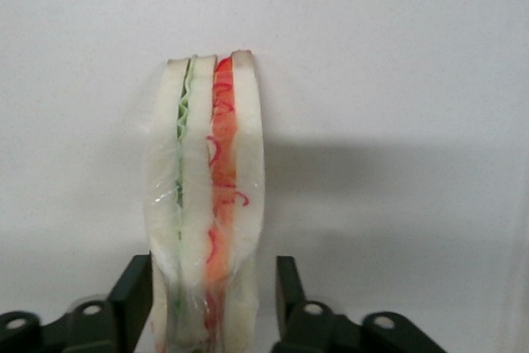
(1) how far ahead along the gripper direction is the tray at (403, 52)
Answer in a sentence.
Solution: The fingertips would draw level with the tray after a forward move of 6.6cm.
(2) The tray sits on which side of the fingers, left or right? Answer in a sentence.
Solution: With the gripper as reference, the tray sits to the right.
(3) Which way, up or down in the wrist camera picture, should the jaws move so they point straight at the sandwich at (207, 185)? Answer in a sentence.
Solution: In image space, the end effector points at the sandwich after moving up.
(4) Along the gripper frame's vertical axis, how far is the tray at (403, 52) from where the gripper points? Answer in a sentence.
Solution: For the arm to point straight at the tray at (403, 52), its up/down shift in gripper coordinates is 9.5cm up.
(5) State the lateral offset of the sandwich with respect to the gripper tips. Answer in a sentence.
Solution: Seen from the wrist camera, the sandwich is offset from the fingertips by 0.3cm to the left.
